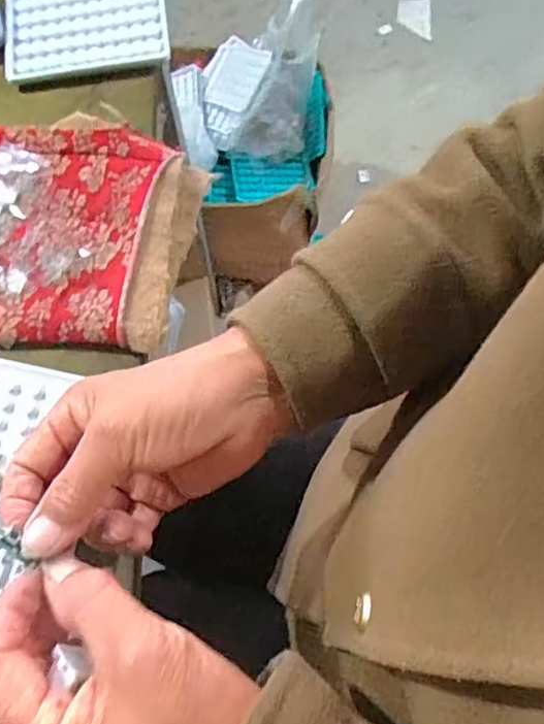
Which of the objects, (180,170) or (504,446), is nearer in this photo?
(504,446)

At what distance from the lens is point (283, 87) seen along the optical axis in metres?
0.908

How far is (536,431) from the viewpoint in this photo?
0.193 meters

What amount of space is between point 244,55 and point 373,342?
0.793 meters

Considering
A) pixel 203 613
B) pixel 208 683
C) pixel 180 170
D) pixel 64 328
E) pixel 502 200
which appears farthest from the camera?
pixel 203 613

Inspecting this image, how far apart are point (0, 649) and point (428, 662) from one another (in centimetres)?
15.0

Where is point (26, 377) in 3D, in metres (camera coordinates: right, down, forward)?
(-0.150, 0.010, 0.373)

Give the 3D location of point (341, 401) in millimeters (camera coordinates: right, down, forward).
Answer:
(33, 19, 307)

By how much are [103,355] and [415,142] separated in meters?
1.346

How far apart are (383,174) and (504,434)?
3.914 ft

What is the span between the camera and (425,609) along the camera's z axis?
21.3cm

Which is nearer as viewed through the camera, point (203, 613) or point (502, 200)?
point (502, 200)

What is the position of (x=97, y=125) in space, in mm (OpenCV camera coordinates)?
(-126, -171, 441)

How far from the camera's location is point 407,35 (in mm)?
1398

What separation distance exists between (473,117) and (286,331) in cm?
143.5

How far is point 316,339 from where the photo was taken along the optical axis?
10.86 inches

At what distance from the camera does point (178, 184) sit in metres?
0.437

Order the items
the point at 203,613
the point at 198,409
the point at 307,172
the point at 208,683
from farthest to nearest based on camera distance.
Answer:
the point at 307,172, the point at 203,613, the point at 198,409, the point at 208,683

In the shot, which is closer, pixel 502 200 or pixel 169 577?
pixel 502 200

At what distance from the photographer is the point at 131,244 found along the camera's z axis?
0.415m

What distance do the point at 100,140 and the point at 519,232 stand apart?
291 mm

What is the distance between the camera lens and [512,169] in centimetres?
30.3

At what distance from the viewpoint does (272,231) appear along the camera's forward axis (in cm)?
99.5
